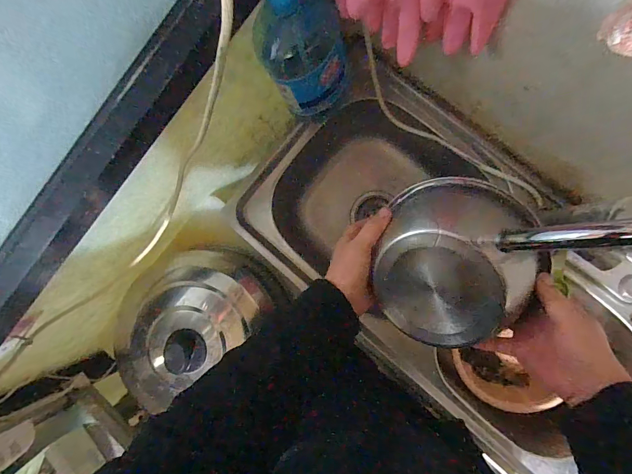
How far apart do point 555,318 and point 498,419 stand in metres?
0.315

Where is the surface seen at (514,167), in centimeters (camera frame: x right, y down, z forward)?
(30.6, -10.7, 55.5)

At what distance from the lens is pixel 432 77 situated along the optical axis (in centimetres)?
55.0

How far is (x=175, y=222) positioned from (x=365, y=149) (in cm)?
40.5

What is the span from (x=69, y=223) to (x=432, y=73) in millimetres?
524

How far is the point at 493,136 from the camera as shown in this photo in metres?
0.549

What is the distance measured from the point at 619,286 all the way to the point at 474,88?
373 millimetres

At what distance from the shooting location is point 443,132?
23.43 inches

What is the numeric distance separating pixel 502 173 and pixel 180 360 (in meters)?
0.590

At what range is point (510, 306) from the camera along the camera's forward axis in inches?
14.42

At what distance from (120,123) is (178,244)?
384 millimetres

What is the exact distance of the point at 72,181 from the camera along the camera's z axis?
38.0cm

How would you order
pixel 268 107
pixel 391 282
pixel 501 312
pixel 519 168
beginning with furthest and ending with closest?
pixel 268 107
pixel 519 168
pixel 391 282
pixel 501 312

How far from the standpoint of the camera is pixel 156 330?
59.9 centimetres

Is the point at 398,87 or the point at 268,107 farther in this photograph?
the point at 268,107

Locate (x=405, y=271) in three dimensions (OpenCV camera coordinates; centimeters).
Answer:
(10.1, 3.9, 40.4)

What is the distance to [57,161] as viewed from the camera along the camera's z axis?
1.220 ft

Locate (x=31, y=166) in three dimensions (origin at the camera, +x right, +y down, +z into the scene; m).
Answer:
(-0.284, -0.070, 0.357)

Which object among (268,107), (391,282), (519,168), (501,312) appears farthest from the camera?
(268,107)

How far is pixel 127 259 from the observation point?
0.626 metres

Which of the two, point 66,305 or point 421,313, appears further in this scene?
point 66,305

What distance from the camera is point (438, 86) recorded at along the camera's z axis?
554 millimetres

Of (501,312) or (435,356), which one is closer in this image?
(501,312)
